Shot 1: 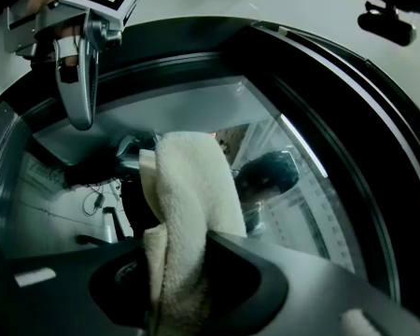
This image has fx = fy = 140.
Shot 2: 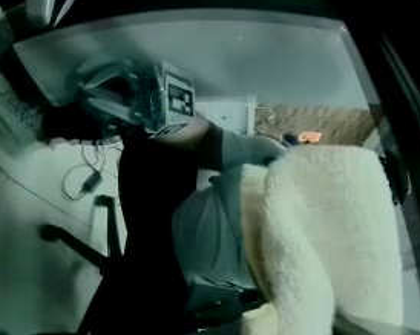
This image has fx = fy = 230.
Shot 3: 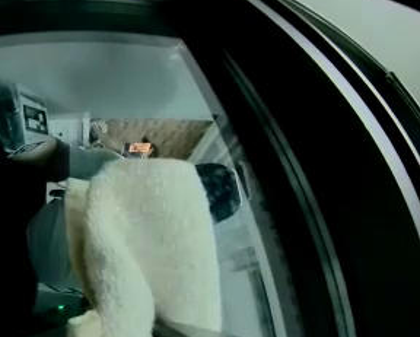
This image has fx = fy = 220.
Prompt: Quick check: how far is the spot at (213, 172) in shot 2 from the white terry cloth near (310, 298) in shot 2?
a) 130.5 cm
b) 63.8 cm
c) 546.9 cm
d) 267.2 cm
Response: b)

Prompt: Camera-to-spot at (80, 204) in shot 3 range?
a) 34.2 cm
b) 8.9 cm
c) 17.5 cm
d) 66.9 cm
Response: b)

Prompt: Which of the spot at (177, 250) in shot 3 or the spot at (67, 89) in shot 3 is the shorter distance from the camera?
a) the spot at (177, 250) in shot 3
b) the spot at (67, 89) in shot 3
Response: a)

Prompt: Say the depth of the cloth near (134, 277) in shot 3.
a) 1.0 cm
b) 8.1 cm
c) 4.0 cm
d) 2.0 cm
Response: b)

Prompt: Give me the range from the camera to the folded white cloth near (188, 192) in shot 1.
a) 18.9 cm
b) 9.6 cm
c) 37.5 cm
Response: b)

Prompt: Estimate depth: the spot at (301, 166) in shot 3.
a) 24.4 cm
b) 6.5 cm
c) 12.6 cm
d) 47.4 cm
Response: a)

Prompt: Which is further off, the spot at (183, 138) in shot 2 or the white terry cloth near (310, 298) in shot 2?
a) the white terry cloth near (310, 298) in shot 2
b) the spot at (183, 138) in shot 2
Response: b)

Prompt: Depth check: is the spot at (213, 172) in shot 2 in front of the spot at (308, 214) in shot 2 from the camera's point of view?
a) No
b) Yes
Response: a)

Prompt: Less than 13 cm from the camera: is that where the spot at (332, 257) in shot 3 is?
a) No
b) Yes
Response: a)

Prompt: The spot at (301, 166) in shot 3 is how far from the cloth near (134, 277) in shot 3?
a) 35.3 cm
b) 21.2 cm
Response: b)

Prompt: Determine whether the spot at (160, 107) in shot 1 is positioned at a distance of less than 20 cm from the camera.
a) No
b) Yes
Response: a)

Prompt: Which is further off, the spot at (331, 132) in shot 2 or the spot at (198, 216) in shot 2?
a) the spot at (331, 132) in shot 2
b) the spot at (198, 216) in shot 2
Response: a)

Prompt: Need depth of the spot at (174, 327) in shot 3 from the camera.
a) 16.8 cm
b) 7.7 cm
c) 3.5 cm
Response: b)

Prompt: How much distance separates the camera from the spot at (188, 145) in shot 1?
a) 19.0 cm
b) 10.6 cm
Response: b)

